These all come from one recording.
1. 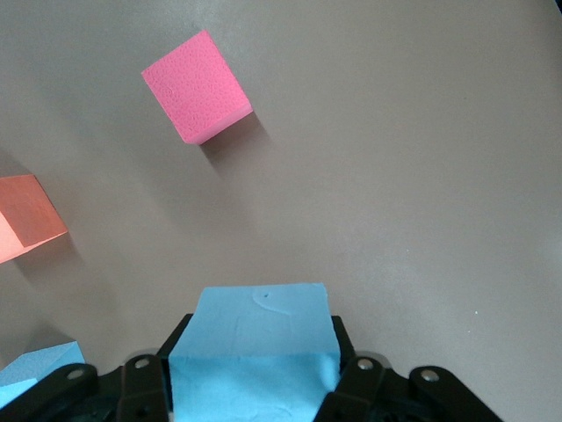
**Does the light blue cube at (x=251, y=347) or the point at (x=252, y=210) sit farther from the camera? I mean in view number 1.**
the point at (x=252, y=210)

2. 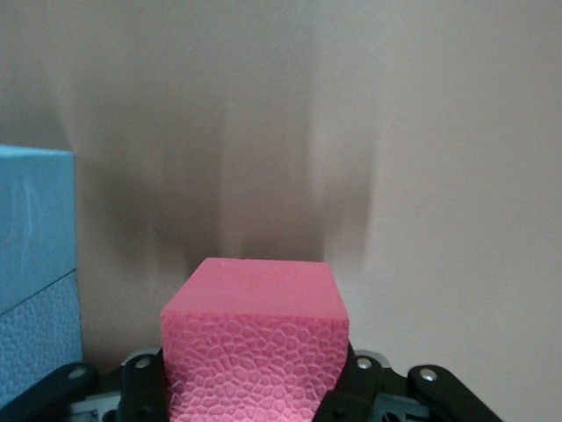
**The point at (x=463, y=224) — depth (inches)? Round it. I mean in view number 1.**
13 inches

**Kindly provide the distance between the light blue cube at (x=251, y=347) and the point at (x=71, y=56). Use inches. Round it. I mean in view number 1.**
13 inches

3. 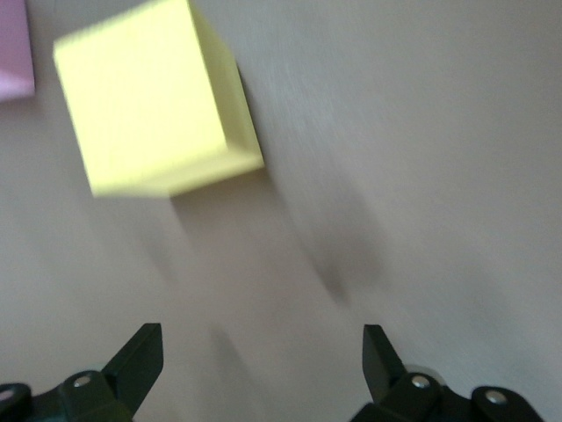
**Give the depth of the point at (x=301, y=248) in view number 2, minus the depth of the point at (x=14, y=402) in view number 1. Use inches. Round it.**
3 inches

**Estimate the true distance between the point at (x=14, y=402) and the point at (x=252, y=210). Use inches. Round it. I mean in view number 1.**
10 inches

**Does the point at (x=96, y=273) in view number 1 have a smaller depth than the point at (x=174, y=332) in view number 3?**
nope

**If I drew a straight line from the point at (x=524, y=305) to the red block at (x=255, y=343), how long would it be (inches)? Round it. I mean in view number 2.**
6 inches

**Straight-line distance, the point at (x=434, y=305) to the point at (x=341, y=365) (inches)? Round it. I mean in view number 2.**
4 inches

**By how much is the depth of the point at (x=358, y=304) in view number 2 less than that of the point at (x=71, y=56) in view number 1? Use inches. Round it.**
5 inches

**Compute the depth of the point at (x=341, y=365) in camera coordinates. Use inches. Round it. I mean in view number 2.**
4 inches

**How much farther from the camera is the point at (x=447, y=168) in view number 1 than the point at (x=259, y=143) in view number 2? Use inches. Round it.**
6 inches

